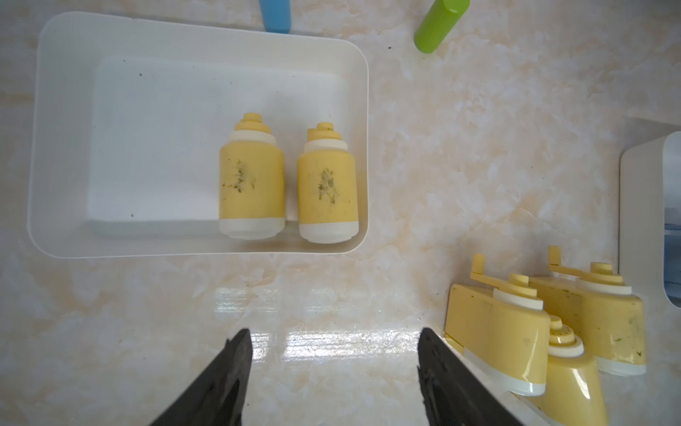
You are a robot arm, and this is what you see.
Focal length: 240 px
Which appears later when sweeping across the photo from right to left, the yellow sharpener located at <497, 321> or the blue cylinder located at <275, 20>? the blue cylinder
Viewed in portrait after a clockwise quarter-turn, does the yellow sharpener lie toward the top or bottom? bottom
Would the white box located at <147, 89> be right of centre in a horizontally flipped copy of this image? yes
